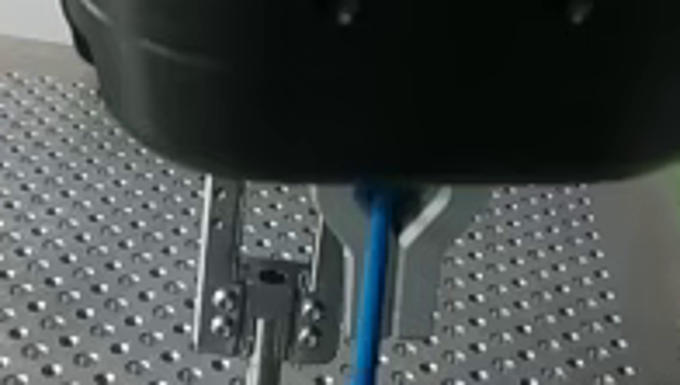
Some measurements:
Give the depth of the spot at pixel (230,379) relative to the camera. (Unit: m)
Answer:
0.392 m
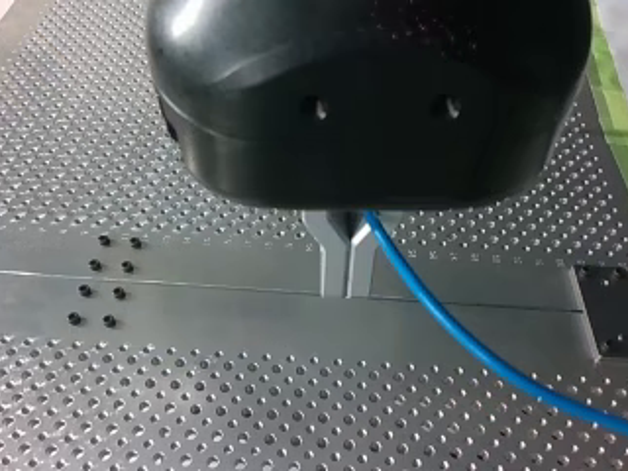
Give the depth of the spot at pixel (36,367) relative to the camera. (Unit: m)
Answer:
0.479 m
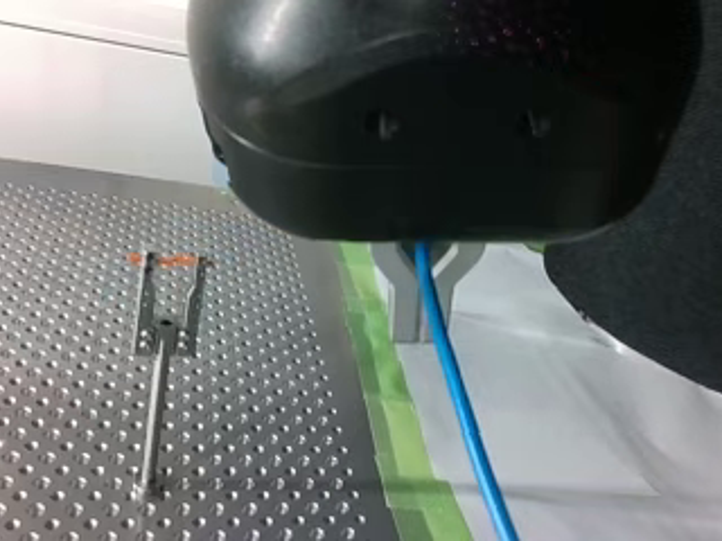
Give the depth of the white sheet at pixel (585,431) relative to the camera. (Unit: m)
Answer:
0.592 m
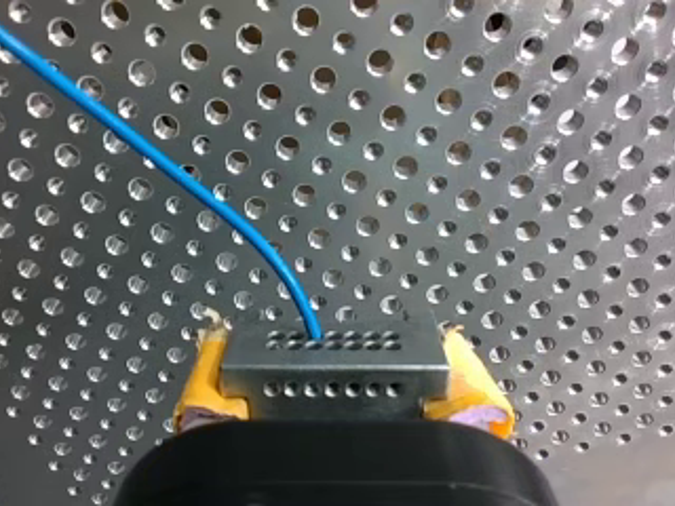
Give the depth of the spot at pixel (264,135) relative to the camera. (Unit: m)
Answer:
0.234 m
